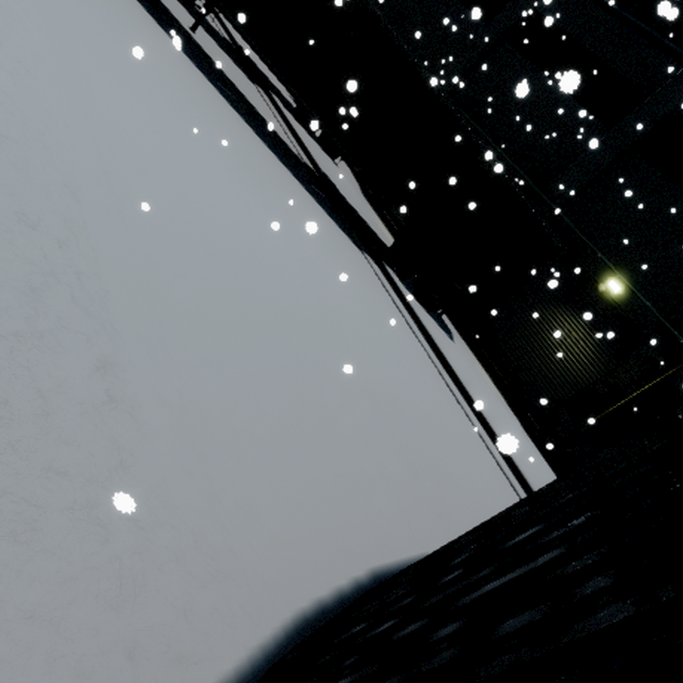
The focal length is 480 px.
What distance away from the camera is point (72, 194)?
4990 millimetres

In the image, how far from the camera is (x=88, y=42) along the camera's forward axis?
8422 millimetres

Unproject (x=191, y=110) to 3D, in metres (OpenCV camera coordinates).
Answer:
(-3.03, -4.60, 10.30)

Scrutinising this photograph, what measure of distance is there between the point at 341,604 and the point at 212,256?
15.0ft

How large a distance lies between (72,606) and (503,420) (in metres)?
11.6

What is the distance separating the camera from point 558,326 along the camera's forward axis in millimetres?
17093

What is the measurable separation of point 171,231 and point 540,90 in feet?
61.4

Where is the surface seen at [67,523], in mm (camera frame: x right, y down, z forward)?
(-1505, 1006, 2572)

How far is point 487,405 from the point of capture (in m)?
12.0

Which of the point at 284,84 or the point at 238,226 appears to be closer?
the point at 238,226

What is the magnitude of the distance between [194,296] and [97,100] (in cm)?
370

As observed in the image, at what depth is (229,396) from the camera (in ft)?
15.3

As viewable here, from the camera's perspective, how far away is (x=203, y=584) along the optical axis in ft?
9.62

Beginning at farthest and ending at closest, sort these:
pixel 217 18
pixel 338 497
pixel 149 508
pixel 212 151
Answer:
pixel 217 18 > pixel 212 151 > pixel 338 497 > pixel 149 508

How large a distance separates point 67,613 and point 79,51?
8358 millimetres

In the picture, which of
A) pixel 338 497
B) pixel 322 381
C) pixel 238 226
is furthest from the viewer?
pixel 238 226

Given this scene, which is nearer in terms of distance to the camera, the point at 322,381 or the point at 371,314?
the point at 322,381

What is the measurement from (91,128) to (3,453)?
202 inches

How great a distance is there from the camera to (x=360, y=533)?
472 centimetres

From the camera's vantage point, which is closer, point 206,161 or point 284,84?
point 206,161

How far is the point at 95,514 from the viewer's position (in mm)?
2728

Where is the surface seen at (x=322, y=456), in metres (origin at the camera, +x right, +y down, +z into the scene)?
(-0.21, 1.28, 5.16)

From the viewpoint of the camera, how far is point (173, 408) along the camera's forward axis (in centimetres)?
400
